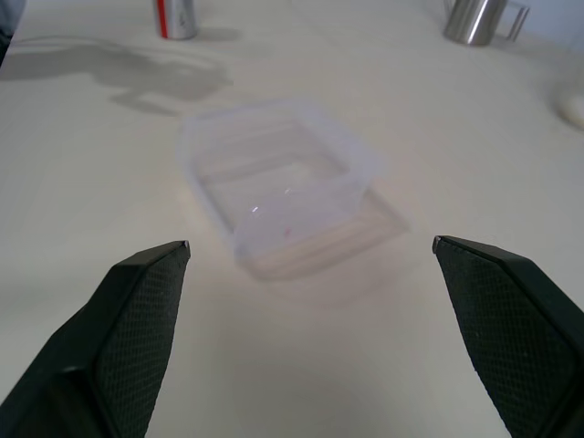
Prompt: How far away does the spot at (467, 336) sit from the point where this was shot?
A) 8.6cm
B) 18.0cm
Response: A

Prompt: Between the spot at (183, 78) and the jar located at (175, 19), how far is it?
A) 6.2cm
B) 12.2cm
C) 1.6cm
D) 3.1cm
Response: B

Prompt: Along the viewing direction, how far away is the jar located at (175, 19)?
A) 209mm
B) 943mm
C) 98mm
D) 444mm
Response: D

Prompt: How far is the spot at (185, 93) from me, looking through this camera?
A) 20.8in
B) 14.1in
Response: B

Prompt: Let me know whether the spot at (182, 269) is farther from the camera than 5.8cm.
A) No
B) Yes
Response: B

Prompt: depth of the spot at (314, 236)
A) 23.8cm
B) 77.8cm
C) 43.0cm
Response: A

